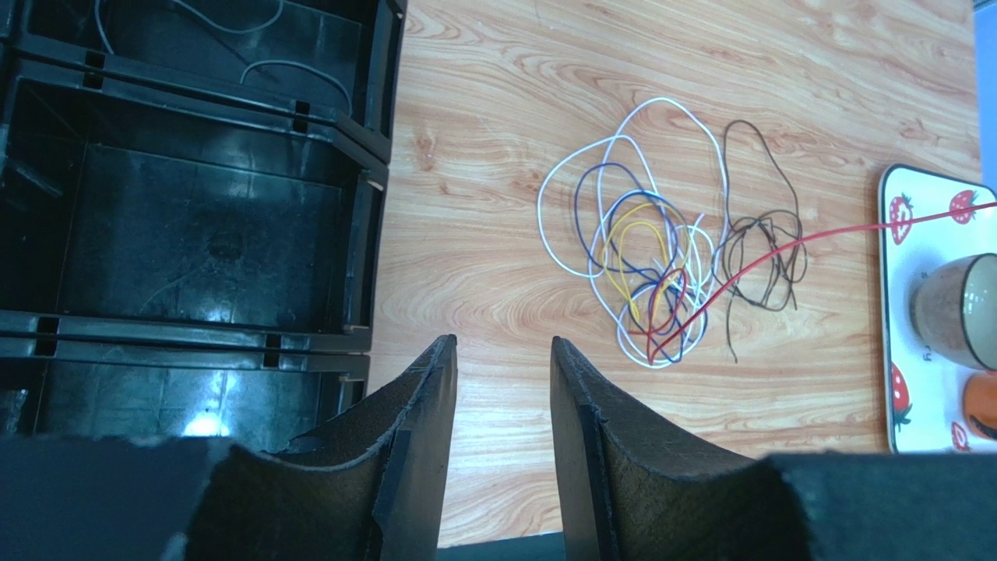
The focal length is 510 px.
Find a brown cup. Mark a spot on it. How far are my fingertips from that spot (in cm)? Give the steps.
Where the fingertips would meet: pixel (503, 349), depth ≈ 14.9 cm
Brown cup: pixel (954, 310), depth ≈ 53.0 cm
Ahead = object depth - fingertip depth = 53.0 - 14.9 = 38.1 cm
Right of the fingertips ≈ 47.6 cm
Down from the fingertips ≈ 0.8 cm
Total distance = √(ahead² + right² + down²) = √(38.1² + 47.6² + 0.8²) = 61.0 cm
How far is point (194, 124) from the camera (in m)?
0.255
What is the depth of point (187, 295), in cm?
30.2
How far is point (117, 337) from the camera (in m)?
0.224
